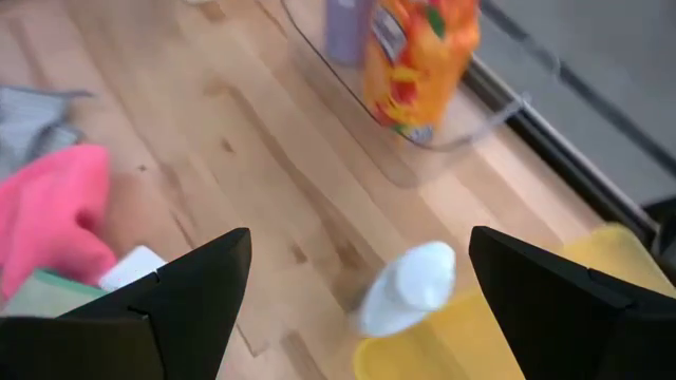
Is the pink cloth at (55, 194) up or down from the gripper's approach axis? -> down
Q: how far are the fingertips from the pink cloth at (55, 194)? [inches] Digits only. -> 12.6
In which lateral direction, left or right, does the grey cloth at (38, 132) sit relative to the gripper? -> left
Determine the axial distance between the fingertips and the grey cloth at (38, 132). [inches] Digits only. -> 10.3
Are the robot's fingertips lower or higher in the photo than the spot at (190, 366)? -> higher
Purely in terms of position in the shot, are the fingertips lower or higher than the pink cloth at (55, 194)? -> lower
